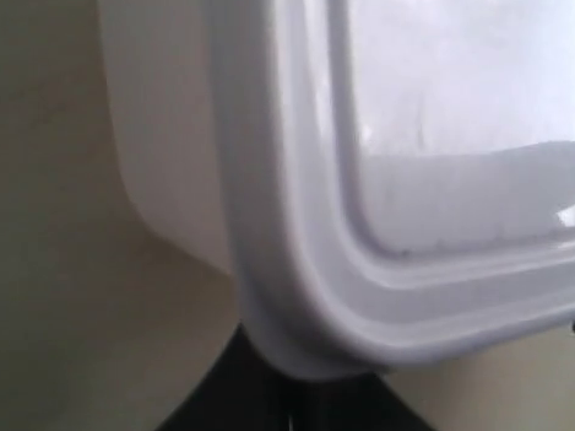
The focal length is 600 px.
closer to camera (the spot at (223, 311) vs the spot at (244, 375)) ... The spot at (244, 375).
d(the spot at (59, 9), the spot at (91, 247)) ... 4.4 cm.
the spot at (115, 370) camera distance ... 12.4 cm.
